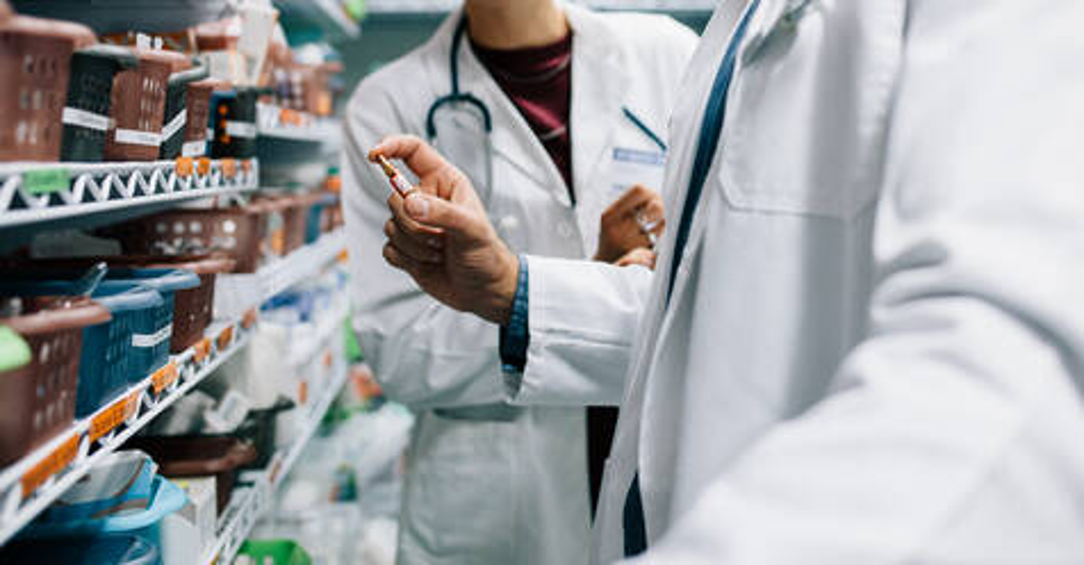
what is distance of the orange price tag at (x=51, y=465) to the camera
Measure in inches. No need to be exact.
32 in

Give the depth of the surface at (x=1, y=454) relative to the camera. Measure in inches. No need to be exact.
31 in

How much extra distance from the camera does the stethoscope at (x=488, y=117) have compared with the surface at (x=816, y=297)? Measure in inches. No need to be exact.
21 in

